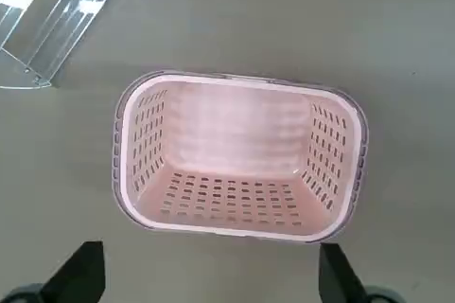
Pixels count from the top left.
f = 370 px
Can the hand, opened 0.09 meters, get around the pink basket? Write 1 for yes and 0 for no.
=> 0
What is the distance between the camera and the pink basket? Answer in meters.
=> It's 0.617 meters away.
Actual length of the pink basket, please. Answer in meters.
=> 0.300 meters or so.
